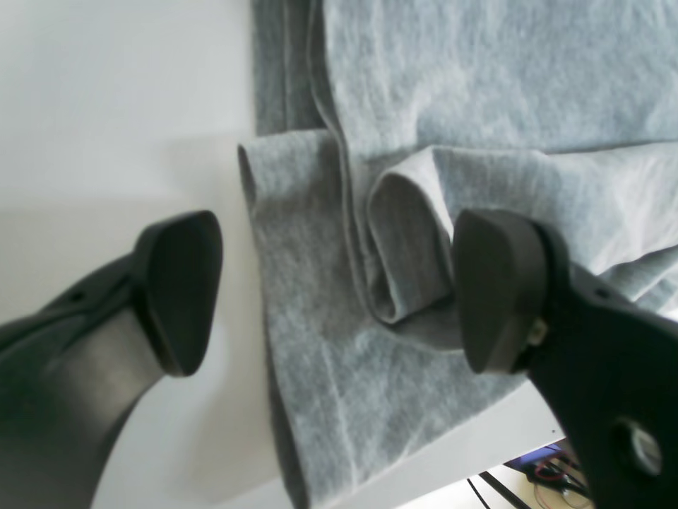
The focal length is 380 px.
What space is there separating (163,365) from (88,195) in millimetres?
57

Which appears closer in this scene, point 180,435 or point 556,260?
point 556,260

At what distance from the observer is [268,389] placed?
13.7cm

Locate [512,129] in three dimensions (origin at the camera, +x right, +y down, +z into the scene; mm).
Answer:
(67, -48, 147)

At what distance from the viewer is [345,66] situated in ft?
0.393

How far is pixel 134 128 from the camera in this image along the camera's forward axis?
0.110 metres

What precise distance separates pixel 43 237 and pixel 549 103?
7.28 inches

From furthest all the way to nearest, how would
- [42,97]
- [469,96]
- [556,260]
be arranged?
1. [469,96]
2. [42,97]
3. [556,260]

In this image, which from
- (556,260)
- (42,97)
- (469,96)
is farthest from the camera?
(469,96)

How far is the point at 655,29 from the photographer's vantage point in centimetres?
17.9

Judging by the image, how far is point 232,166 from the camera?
0.399 ft

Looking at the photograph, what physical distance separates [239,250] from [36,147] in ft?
0.195

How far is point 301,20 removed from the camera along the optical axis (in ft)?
0.400

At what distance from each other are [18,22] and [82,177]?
0.040 metres

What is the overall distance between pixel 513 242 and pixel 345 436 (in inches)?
3.58

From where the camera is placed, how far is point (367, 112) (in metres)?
0.124

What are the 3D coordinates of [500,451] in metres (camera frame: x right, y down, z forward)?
(0.083, 0.102, 0.194)

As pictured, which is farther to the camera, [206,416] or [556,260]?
[206,416]

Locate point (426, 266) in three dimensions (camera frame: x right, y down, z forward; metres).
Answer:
(0.026, 0.004, 0.116)

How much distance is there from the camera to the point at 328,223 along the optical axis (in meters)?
0.130

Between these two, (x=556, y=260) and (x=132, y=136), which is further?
(x=132, y=136)

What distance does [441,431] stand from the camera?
0.149 meters

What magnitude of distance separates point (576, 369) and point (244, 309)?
96 millimetres
